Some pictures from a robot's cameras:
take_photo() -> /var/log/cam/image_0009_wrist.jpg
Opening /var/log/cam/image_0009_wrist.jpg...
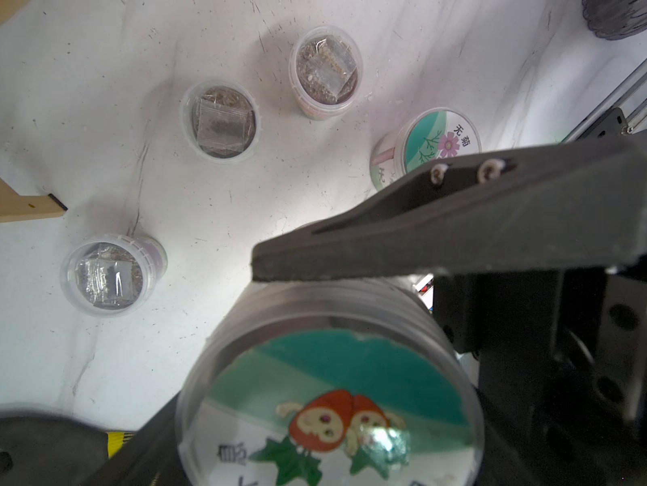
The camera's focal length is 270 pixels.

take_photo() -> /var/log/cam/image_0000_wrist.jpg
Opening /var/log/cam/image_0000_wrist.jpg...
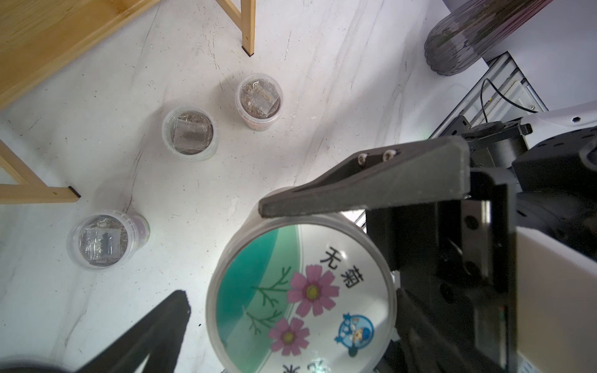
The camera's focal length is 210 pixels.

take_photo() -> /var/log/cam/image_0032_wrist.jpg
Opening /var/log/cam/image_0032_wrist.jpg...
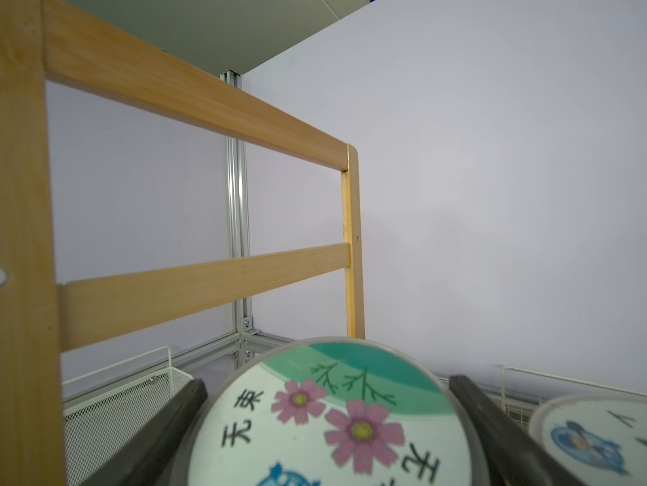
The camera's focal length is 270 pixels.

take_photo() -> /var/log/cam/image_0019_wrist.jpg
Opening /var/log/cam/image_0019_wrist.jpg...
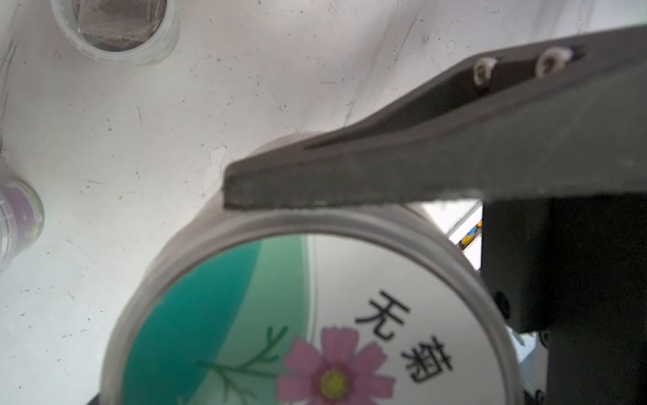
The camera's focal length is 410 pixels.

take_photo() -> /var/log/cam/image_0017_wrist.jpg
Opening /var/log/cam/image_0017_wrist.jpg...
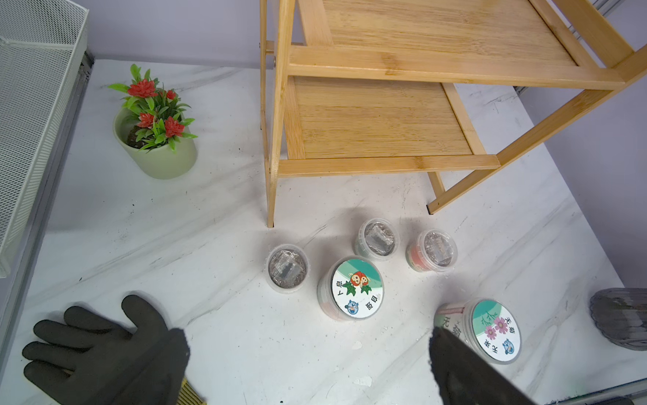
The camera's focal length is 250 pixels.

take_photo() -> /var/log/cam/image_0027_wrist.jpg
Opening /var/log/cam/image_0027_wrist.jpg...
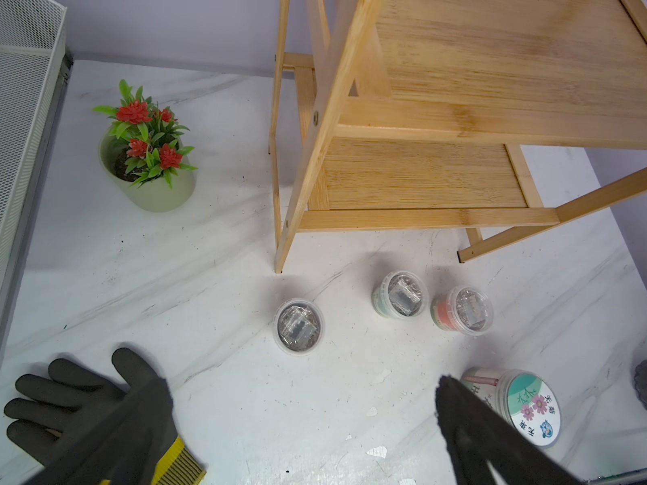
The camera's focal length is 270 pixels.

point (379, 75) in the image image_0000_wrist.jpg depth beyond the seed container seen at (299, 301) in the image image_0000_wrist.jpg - 32.9 cm
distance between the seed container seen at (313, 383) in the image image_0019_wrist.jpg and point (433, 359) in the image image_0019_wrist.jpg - 2.2 cm
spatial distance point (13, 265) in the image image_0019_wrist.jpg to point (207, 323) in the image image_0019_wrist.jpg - 30.2 cm
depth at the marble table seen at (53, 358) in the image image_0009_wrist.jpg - 30.3 cm
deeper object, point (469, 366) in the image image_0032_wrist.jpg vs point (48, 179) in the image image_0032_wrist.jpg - point (469, 366) in the image image_0032_wrist.jpg
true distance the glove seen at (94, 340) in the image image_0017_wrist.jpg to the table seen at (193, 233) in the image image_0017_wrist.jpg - 17.8 cm
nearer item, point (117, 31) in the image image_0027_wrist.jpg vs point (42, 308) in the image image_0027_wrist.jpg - point (42, 308) in the image image_0027_wrist.jpg
